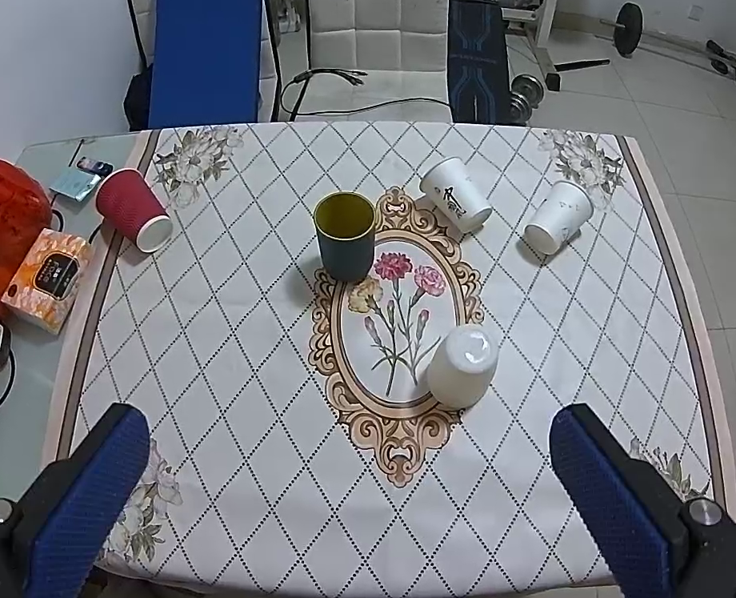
> What is the distance between the camera and the spot at (543, 77) in centimetres? A rough figure will do.
The camera sees the spot at (543, 77) at a depth of 203 centimeters.
> Looking at this photo, what's the depth of the spot at (194, 104) in centimetres? A rough figure will do.
The photo places the spot at (194, 104) at a depth of 115 centimeters.
> Which is closer to the camera if you compare the spot at (152, 359) and the spot at (271, 114)?
Of the two, the spot at (152, 359) and the spot at (271, 114), the one nearest the camera is the spot at (152, 359).
> How far off is the spot at (509, 570) from whoever took this picture in centimetres? A rough figure will do.
The camera's distance to the spot at (509, 570) comes out to 47 centimeters.
